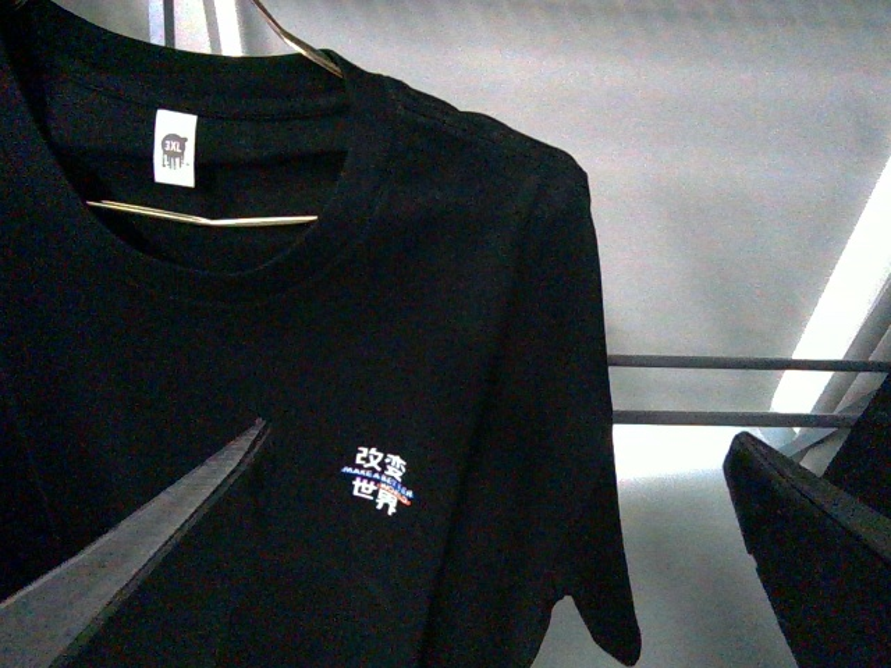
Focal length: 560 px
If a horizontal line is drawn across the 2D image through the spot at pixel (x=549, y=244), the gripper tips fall below it.
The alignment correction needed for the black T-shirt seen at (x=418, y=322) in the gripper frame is 23 mm left and 64 mm down.
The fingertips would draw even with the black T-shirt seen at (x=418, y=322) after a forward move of 169 mm.
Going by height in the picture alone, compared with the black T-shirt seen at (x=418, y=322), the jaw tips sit lower.
